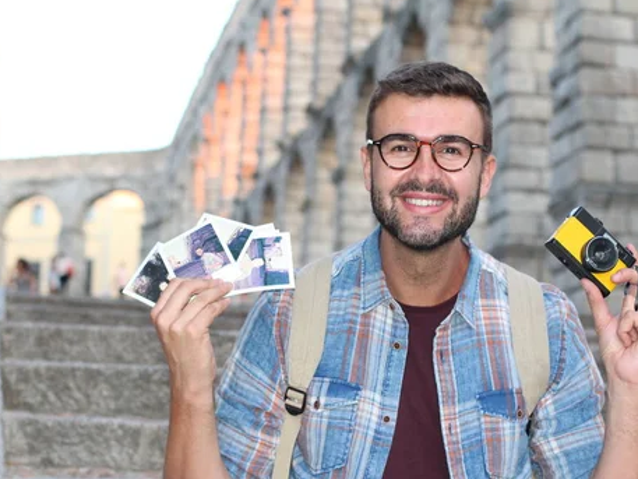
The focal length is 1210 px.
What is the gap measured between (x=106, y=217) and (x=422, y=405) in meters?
57.5

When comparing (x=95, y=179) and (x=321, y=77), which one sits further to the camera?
(x=95, y=179)

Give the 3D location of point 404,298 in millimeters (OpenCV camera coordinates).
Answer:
(193, 133, 2733)

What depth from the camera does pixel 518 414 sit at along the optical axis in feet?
8.54

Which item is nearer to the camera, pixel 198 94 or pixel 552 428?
pixel 552 428

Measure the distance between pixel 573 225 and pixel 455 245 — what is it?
27cm

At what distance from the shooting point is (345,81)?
25747 millimetres

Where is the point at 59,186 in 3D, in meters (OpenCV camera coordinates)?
(-10.84, -2.22, 50.78)

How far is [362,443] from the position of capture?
256 centimetres

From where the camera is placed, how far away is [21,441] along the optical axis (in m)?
4.56

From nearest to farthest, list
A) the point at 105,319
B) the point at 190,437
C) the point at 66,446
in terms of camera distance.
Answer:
the point at 190,437 < the point at 66,446 < the point at 105,319

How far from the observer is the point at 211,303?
2.48m

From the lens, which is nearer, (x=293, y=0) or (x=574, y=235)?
(x=574, y=235)

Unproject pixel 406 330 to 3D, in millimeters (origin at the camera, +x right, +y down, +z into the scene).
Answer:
(193, 200, 2649)

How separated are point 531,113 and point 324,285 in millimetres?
13111

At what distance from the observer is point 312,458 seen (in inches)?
102

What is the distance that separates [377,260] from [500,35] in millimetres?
13296

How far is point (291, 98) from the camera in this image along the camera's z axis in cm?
3284

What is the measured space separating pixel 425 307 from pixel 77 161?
4919cm

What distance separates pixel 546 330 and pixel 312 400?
0.54 m

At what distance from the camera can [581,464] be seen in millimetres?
2613

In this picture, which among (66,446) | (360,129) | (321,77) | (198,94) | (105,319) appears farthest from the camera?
(198,94)

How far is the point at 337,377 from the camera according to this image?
262cm
